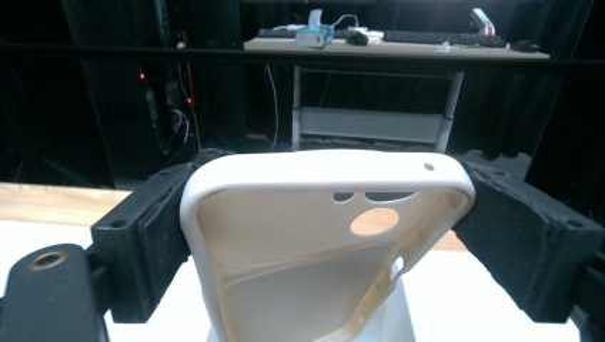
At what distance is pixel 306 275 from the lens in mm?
113

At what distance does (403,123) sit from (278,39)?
2.591ft

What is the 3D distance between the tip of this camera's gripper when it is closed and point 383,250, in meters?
0.031

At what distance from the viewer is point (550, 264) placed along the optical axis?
6.7cm

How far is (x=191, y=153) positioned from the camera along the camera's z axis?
191.3cm

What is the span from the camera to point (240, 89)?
1580 mm

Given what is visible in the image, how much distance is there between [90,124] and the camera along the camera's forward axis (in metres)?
1.277

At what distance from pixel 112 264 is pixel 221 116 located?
6.047ft

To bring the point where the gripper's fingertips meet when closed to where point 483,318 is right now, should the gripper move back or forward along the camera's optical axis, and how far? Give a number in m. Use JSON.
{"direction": "forward", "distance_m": 0.140}

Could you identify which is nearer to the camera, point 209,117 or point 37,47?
point 37,47

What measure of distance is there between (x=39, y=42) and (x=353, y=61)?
1137 mm

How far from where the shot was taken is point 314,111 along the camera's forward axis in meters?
1.627

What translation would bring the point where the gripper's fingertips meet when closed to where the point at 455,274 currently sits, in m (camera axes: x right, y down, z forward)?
(0.137, 0.091, 0.179)

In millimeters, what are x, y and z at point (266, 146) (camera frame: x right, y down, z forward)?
(-221, -155, 1938)

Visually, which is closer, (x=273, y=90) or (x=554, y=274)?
(x=554, y=274)

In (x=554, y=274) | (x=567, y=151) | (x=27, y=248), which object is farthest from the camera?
(x=567, y=151)

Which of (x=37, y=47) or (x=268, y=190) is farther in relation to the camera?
(x=37, y=47)

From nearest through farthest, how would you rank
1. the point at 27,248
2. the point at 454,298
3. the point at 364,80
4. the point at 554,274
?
the point at 554,274
the point at 454,298
the point at 27,248
the point at 364,80

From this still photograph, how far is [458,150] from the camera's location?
206.4 cm

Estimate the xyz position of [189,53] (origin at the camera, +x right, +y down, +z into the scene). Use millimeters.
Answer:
(-355, -372, 977)

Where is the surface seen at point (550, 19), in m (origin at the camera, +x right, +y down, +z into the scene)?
(1.309, -0.801, 1.624)

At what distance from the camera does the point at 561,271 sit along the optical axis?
0.067 m

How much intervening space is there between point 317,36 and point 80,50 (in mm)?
796

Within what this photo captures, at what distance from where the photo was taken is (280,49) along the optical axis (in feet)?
3.485

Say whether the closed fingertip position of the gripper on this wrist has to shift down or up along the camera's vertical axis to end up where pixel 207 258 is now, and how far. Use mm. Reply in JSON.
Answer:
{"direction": "down", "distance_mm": 18}

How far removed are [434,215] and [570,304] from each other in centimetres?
3.6

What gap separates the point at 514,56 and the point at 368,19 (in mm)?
753
